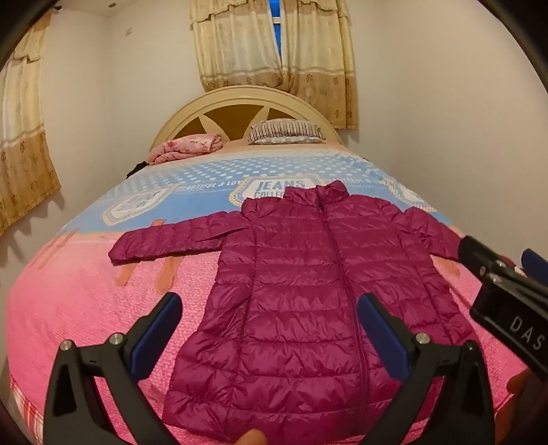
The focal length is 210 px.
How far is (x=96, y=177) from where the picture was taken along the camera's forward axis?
1505 millimetres

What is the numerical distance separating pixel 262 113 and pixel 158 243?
163.6 cm

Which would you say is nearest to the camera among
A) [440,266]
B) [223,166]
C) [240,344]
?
[240,344]

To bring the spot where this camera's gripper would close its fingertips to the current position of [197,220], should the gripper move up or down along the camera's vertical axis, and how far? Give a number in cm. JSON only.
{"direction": "up", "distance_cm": 7.0}

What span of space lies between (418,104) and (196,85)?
2.00m

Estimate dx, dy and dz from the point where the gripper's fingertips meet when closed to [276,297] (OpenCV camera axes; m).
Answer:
(0.012, 0.058, 0.165)

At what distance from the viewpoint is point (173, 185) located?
83.1 cm

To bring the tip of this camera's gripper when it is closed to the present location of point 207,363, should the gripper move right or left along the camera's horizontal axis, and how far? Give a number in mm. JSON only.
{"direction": "left", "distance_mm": 75}

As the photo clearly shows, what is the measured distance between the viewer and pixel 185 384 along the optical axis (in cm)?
18.9

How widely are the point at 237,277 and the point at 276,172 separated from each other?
2.076 ft

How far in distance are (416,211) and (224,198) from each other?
1.899 feet

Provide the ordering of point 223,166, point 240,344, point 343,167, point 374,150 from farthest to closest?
point 374,150 → point 223,166 → point 343,167 → point 240,344

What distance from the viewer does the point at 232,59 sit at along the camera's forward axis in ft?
4.56

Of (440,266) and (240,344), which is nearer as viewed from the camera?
(240,344)

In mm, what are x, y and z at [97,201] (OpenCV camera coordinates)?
(-909, -176, 827)

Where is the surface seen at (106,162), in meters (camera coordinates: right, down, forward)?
(-1.734, -0.767, 1.649)

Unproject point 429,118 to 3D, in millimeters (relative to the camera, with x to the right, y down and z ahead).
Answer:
(1290, -926, 1102)

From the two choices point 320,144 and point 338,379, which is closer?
point 338,379

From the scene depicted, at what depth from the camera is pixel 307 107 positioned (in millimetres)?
1592

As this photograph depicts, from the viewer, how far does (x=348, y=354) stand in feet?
0.68

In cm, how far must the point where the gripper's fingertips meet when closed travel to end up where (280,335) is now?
14.9

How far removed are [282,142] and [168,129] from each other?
1154 mm

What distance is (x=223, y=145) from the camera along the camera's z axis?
5.414ft

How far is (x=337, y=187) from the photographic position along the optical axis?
1.784ft

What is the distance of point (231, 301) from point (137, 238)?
0.32m

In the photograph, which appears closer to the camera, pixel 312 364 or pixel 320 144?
pixel 312 364

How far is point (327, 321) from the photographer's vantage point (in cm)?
25.0
